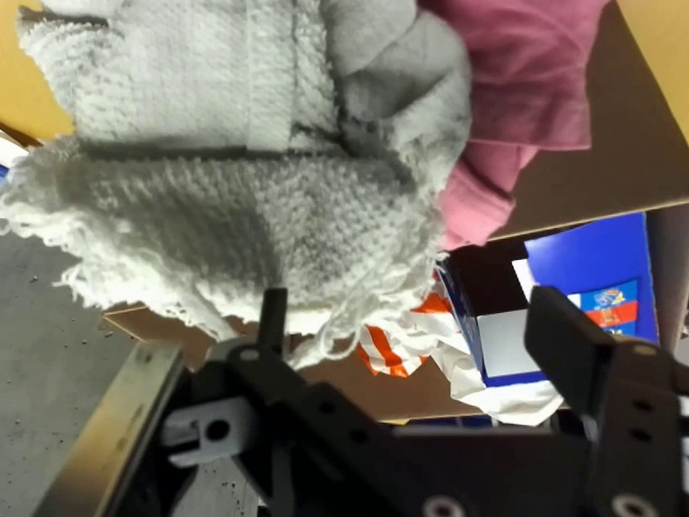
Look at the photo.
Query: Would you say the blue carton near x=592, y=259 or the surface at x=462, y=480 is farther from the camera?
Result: blue carton near x=592, y=259
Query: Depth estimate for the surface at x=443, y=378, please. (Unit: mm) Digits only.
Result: 643
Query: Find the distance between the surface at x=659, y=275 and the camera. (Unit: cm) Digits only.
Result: 41.0
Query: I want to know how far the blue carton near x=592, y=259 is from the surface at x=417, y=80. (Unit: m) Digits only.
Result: 0.273
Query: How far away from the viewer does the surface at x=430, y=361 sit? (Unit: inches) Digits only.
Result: 25.8
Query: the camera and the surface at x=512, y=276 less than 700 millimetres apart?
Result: Yes.
